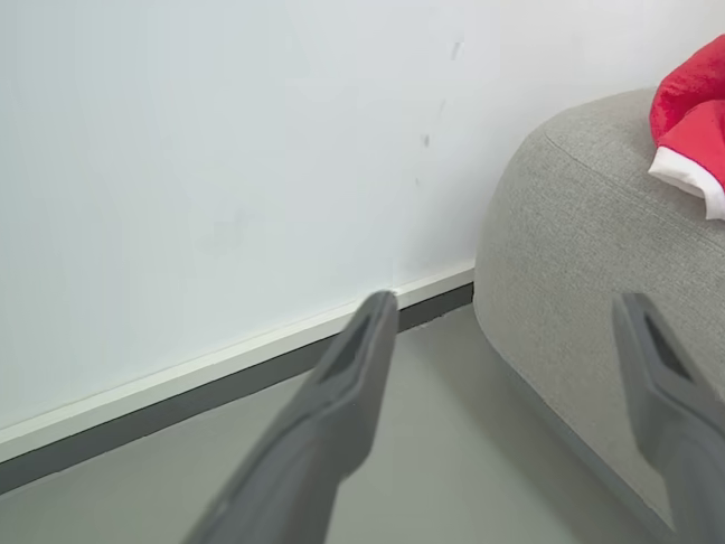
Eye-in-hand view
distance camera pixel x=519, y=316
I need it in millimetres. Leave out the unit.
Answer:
463
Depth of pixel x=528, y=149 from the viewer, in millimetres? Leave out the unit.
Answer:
445
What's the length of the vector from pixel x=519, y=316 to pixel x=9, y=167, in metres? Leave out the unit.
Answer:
0.387
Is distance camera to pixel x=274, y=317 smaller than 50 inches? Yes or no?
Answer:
yes
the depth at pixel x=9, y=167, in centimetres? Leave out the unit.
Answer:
42.4
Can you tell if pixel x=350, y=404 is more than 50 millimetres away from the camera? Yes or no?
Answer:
yes
